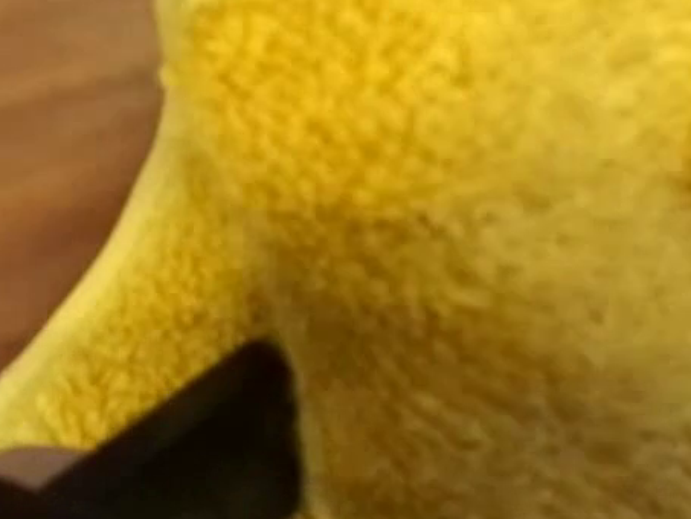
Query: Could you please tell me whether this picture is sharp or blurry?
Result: The picture is rather blurry, with soft detail throughout.
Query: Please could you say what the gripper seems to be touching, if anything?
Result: The dark gripper finger appears to be touching a fuzzy yellow fabric.
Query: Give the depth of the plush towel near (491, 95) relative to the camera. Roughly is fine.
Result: About 13 centimetres
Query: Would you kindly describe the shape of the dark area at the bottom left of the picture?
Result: Roughly triangular, with a rounded tip
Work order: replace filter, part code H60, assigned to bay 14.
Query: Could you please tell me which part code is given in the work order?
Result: Part code H60
